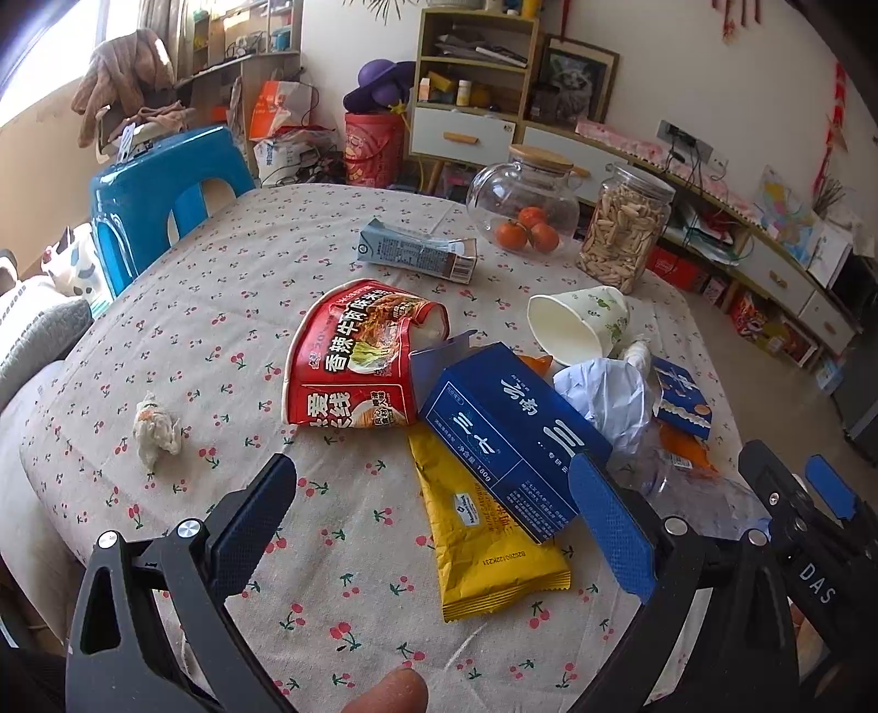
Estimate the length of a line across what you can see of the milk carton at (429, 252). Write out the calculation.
Physical size ≈ 11.9 cm
Edge pixels: (359, 238), (476, 263)
Size in the image = √((476 − 359)² + (263 − 238)²) = 120 px
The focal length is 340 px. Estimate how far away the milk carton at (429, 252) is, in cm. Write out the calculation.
Distance = focal length × physical size ÷ size in the image = 340 × 11.9 ÷ 120 = 33.7 cm
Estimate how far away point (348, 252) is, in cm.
36.0
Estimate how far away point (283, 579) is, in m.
0.147
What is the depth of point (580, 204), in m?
1.040
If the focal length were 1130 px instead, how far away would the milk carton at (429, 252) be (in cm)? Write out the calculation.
Distance = focal length × physical size ÷ size in the image = 1130 × 11.9 ÷ 120 = 112.1 cm
